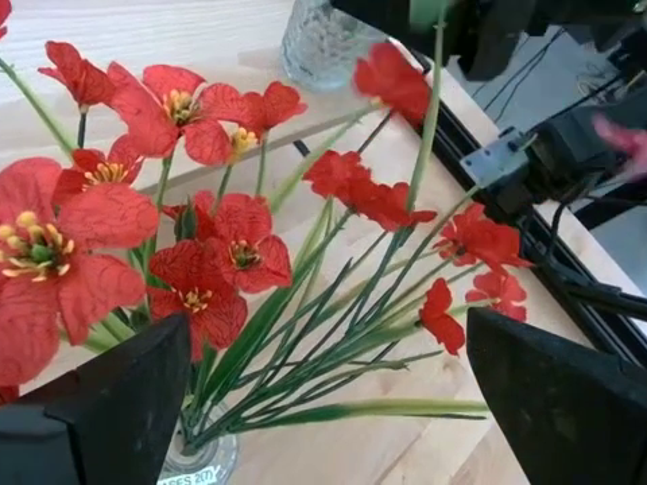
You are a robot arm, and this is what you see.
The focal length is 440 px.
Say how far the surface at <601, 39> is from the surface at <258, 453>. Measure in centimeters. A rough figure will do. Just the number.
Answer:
40
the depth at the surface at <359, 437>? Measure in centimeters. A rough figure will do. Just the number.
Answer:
39
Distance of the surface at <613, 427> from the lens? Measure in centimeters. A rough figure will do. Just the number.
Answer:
7
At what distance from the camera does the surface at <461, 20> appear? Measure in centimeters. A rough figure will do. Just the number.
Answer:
25
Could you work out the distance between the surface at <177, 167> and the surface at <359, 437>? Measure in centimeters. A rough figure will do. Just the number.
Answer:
28
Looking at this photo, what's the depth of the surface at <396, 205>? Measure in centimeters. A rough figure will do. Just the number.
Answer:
17
